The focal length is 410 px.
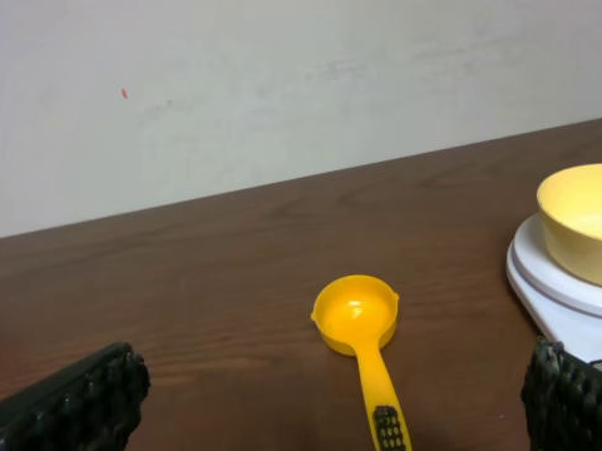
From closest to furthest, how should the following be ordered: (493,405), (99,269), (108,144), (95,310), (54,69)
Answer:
1. (493,405)
2. (95,310)
3. (99,269)
4. (54,69)
5. (108,144)

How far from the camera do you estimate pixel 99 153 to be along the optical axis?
0.590 metres

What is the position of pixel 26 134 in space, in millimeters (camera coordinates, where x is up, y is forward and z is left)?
(121, 575, 364)

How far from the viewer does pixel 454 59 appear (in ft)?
1.793

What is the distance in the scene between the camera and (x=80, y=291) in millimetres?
470

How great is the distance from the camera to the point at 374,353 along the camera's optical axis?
0.287m

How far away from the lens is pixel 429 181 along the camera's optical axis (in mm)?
523

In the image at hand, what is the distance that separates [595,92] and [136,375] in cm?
72.3

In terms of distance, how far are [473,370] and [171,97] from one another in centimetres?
48.9

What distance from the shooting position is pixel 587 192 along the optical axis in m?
0.311

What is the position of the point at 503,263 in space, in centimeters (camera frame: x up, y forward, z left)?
(-3.5, 35.7, -18.5)

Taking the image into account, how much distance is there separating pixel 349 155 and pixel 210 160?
0.666ft

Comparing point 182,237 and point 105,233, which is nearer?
point 182,237

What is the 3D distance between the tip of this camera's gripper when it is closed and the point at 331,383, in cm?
21.1

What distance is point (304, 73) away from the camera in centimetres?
54.7

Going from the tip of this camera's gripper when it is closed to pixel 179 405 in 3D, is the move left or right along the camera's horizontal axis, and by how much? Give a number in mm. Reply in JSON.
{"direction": "left", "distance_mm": 95}

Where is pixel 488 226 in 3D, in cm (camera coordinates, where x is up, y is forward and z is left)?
(-0.1, 40.9, -19.6)

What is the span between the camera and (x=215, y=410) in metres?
0.293

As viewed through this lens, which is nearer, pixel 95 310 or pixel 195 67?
pixel 95 310

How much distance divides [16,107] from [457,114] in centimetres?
59.8

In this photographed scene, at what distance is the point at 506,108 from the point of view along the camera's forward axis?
584 mm

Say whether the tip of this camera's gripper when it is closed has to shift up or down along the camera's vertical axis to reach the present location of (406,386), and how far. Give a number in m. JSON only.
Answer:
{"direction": "down", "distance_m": 0.077}

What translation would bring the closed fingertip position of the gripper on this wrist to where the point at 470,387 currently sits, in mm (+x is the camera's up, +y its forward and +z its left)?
(-74, 166, -105)

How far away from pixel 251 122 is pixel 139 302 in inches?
11.16

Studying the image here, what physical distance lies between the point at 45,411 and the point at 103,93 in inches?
22.18

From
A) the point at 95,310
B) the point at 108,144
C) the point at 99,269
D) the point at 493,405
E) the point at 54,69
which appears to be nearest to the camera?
the point at 493,405

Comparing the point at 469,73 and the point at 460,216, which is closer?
the point at 460,216
